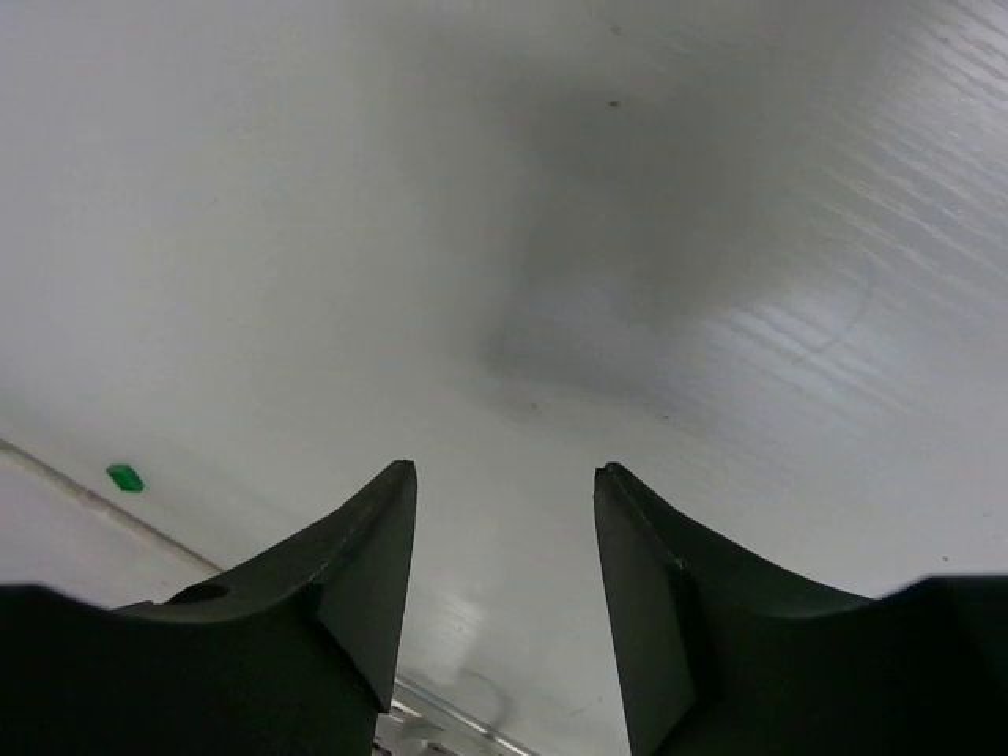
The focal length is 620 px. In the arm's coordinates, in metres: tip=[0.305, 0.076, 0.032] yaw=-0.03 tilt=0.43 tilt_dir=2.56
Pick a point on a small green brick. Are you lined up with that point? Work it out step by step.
Small green brick: pixel (123, 476)
Going straight down, the gripper lands at: (563, 366)
Offset right in the picture ~ -0.235 m
Offset up in the picture ~ -0.125 m
Picture right, in the arm's axes = (cos(yaw), sin(yaw)) = (cos(-0.03), sin(-0.03)) = (1.000, -0.030)
Picture up, in the arm's axes = (-sin(yaw), cos(yaw)) = (0.030, 1.000)
Move = offset right * picture right + offset up * picture up = -0.235 * (1.000, -0.030) + (-0.125) * (0.030, 1.000) = (-0.239, -0.118) m
New position = tip + move = (0.305, 0.076) + (-0.239, -0.118) = (0.066, -0.042) m
Length of the move = sqrt((-0.239)**2 + (-0.118)**2) = 0.267 m
Lined up (within 0.02 m)? 0.267 >= 0.02, so no
